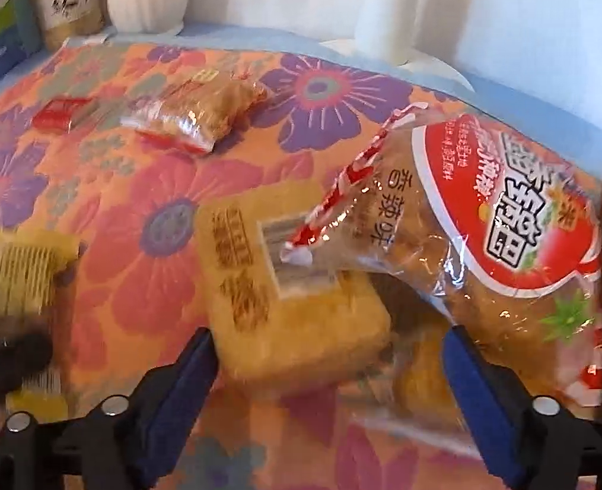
Is the distance from the camera to the red-and-white bag at column 494, row 228 smaller than the distance from the camera to the surface at column 389, row 424? True or false? It may not be in the frame, in which case answer N/A. Answer: true
